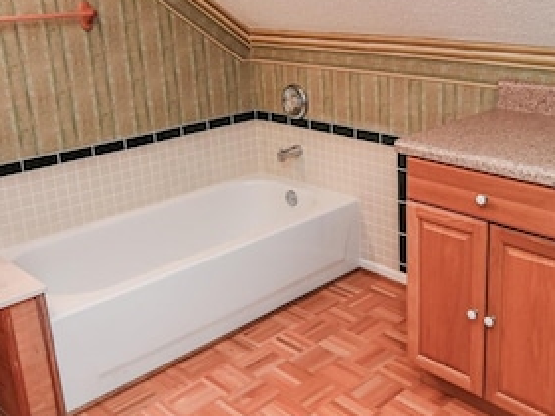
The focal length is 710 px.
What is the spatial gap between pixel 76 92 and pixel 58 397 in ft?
3.96

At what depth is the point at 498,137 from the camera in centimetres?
211

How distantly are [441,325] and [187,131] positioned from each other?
1.60 meters

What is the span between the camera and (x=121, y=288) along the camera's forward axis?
2483mm

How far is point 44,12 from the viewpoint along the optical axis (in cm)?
276

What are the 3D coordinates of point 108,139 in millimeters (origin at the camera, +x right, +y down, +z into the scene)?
(-711, -294, 3059)

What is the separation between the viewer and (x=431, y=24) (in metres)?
2.49

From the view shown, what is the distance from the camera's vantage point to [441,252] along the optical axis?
2.16m

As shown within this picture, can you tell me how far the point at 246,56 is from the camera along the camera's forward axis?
3.44m

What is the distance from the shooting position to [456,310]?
7.16 ft

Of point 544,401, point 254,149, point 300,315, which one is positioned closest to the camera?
point 544,401

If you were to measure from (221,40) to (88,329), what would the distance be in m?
1.53

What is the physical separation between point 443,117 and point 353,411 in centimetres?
115

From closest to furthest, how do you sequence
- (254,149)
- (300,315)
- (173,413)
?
(173,413), (300,315), (254,149)

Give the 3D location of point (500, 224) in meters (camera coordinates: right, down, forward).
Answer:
(0.63, 0.05, 1.97)

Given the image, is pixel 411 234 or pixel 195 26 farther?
pixel 195 26

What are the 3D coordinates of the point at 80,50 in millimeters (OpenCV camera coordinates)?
(-787, -637, 2894)

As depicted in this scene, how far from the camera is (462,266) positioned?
2.11 m

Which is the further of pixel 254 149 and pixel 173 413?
pixel 254 149

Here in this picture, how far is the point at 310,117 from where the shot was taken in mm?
3276

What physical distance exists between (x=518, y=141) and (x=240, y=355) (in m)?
1.31

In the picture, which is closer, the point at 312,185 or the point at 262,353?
the point at 262,353

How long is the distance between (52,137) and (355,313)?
142 centimetres
